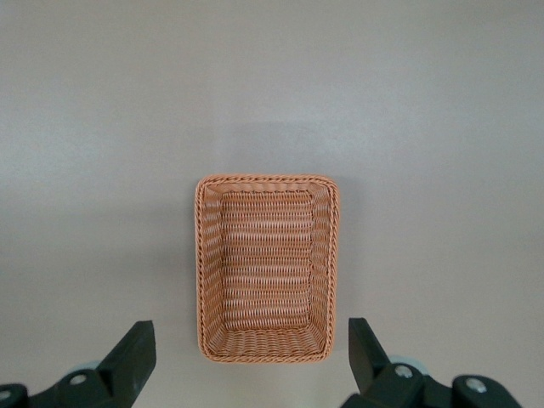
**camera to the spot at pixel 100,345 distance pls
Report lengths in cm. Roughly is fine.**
Roughly 65 centimeters from the viewpoint.

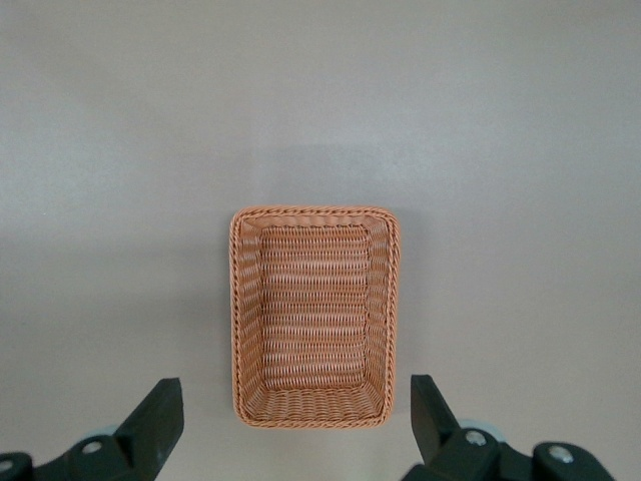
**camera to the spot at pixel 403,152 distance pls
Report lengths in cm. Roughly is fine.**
Roughly 60 centimeters from the viewpoint.

